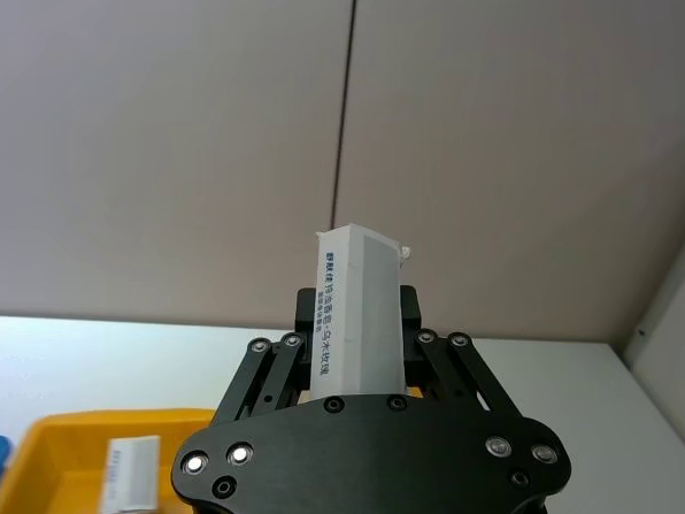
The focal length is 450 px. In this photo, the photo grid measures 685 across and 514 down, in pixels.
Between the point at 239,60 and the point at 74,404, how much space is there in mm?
391

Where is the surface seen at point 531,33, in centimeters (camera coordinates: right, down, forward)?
(16.9, -19.9, 39.7)

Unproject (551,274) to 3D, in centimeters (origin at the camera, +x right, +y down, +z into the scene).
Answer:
(27.6, 2.3, 59.6)

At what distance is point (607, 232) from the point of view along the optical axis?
56.1cm

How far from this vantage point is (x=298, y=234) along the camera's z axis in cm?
53.4

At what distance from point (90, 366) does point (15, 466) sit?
7.28 inches

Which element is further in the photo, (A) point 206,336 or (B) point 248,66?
(A) point 206,336

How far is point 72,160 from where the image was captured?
464 mm

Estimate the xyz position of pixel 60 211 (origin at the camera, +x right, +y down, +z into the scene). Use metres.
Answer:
(-0.314, -0.051, 0.496)

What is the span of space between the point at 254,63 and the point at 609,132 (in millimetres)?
364

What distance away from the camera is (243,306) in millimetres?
593

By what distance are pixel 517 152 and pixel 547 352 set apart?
34.2cm

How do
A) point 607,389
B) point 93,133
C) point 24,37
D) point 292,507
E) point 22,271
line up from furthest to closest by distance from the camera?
point 607,389 > point 22,271 > point 93,133 > point 24,37 > point 292,507

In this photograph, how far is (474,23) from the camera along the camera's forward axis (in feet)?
1.30

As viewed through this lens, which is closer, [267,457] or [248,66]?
[267,457]

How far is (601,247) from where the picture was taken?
1.888ft

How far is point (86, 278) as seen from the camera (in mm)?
551

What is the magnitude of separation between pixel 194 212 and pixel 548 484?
1.550ft

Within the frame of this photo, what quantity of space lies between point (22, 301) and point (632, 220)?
0.77 m

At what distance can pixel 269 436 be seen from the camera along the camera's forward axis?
4.29 inches

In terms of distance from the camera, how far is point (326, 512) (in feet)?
0.30

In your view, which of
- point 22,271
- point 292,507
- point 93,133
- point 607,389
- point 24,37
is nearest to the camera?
point 292,507

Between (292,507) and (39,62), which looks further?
(39,62)
